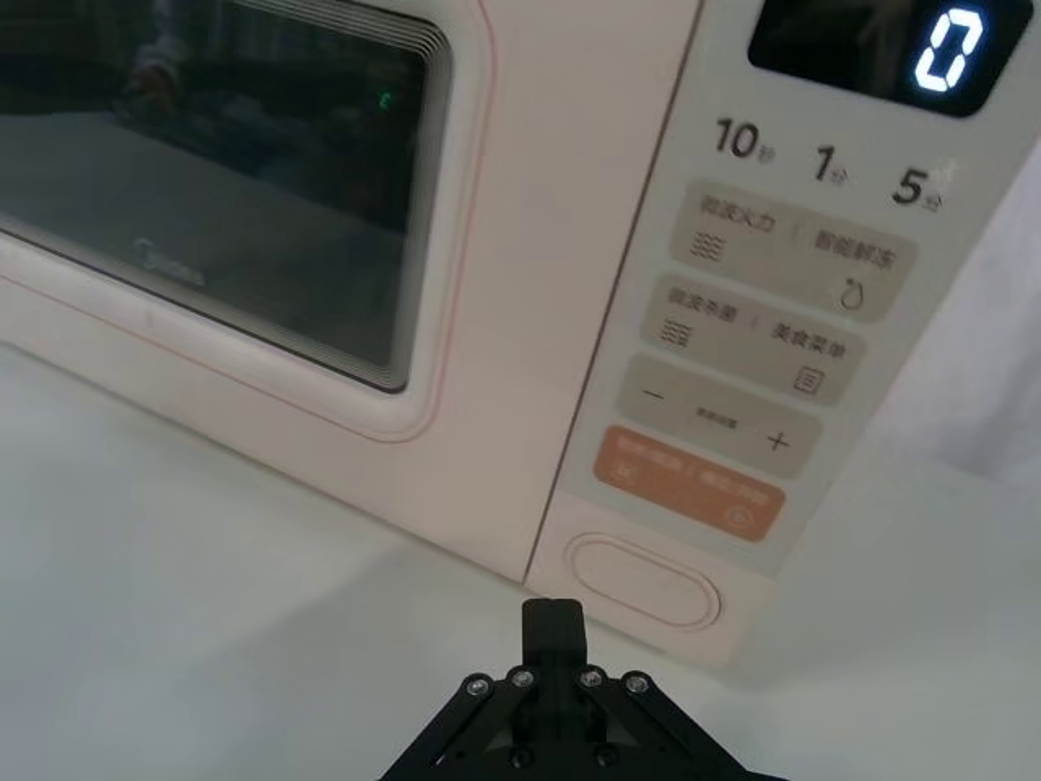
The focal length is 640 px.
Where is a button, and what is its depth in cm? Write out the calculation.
Position in the image: (641, 580)
Edges: (570, 549), (717, 616)
Apparent span = √((717 - 570)² + (616 - 549)²) = 162 px
Physical span ≈ 5.6 cm
Distance from the camera = focal length × physical span / apparent span = 640 × 5.6 / 162 = 22.1 cm
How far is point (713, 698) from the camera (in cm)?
24.4
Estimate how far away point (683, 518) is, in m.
0.21
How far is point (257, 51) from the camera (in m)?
0.20
